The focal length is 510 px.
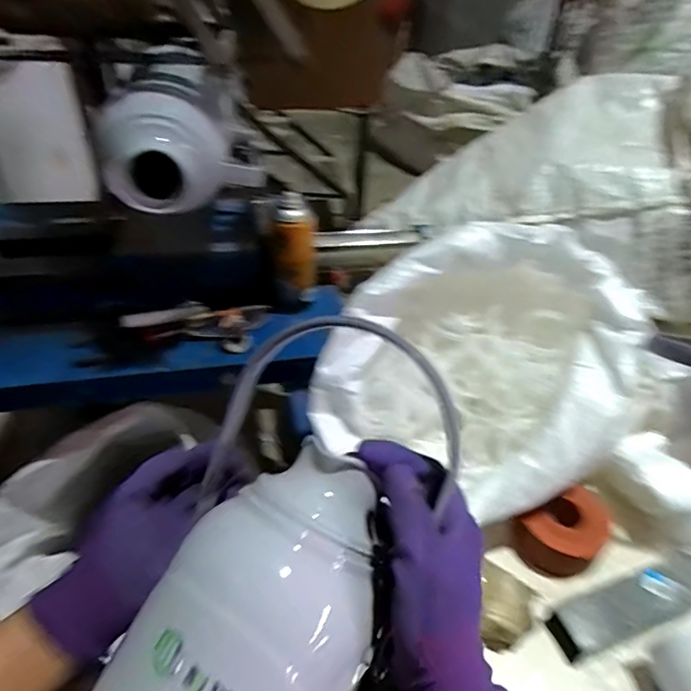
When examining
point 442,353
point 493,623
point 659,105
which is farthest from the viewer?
point 659,105

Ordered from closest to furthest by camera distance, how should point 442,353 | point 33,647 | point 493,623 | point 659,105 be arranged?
point 33,647, point 493,623, point 442,353, point 659,105

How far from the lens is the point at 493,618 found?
47.6 cm

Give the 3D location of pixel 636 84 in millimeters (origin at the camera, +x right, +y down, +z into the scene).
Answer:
(594, -533, 992)

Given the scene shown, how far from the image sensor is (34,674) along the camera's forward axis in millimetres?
351

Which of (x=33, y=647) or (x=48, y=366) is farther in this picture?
(x=48, y=366)

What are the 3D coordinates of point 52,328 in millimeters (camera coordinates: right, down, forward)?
(-414, -26, 735)

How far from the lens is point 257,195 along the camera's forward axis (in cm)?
89.7

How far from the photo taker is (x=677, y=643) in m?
0.460

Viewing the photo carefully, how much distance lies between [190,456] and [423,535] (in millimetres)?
224

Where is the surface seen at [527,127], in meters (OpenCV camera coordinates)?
(0.385, -0.462, 1.037)

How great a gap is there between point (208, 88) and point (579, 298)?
54.7cm

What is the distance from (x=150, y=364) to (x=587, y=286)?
55.7 cm

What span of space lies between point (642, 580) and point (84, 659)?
50.5cm

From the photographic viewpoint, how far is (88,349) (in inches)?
27.74

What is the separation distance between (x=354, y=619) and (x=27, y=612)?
0.225 m

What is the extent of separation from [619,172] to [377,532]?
0.813 metres

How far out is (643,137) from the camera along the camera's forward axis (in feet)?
3.079

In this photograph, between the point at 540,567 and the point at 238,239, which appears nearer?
the point at 540,567

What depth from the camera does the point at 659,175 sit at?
830mm

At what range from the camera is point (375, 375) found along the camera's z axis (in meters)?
0.628

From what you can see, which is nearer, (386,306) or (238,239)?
(386,306)

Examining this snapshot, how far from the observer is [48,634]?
360 mm
